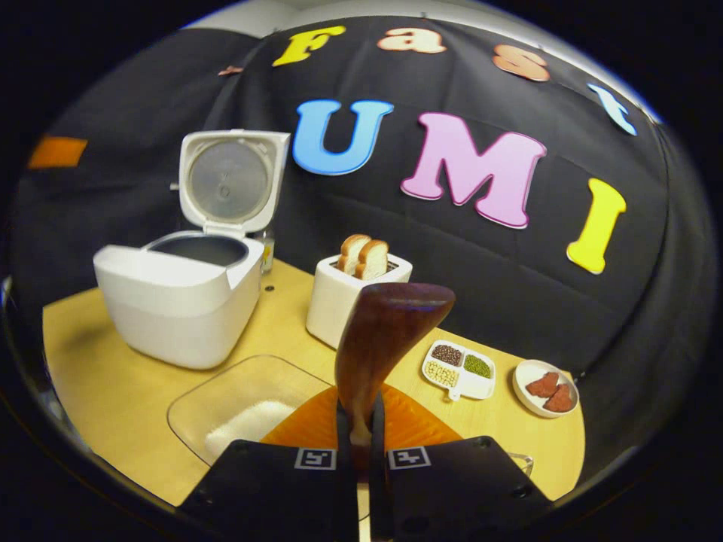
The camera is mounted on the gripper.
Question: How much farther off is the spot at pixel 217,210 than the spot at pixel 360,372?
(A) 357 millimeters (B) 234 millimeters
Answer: A

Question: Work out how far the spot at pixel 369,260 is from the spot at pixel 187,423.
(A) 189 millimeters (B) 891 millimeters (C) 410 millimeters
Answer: C

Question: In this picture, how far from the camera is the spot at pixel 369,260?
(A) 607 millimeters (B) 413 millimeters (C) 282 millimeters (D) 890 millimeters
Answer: B

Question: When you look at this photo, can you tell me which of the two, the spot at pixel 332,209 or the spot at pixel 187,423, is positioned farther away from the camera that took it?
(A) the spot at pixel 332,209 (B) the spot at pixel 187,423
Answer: A

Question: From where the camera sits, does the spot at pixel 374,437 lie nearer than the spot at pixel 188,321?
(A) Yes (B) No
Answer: A

